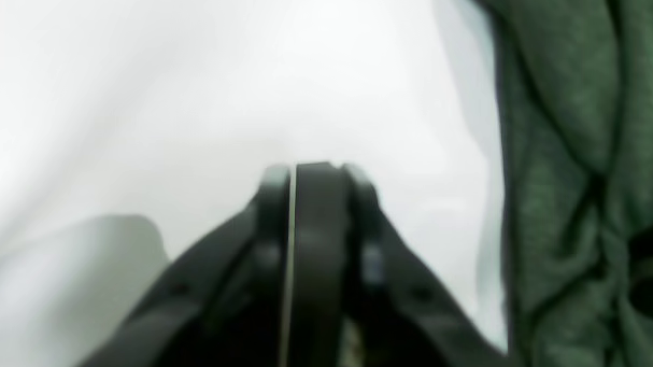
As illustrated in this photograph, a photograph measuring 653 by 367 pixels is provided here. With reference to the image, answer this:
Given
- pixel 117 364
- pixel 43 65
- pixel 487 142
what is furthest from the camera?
pixel 487 142

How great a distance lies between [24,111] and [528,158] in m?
0.16

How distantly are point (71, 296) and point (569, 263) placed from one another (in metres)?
0.17

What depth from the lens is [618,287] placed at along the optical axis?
214 millimetres

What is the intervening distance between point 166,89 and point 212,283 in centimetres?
8.5

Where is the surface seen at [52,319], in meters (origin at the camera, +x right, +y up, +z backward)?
(-0.070, -0.035, -0.145)

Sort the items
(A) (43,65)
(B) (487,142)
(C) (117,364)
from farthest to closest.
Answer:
(B) (487,142), (A) (43,65), (C) (117,364)

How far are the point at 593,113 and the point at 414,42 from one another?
6.8cm

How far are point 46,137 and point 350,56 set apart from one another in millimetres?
89

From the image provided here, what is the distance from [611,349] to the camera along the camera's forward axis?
0.22 metres

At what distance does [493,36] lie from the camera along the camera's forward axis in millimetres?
207

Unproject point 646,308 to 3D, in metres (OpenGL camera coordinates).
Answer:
(0.115, -0.045, -0.209)

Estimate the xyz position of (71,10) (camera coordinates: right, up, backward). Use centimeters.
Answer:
(-6.3, 4.2, -14.6)

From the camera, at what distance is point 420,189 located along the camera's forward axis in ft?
0.64

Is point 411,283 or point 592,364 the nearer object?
point 411,283

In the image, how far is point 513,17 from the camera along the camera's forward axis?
0.665 feet

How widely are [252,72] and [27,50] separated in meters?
0.06

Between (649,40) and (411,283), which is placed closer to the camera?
(411,283)

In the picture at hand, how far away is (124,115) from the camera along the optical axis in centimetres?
15.3

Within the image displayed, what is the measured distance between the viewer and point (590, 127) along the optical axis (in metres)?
0.21

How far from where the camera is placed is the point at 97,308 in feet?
0.49

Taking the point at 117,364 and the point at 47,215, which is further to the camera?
the point at 47,215

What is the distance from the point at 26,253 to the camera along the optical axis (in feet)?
0.47
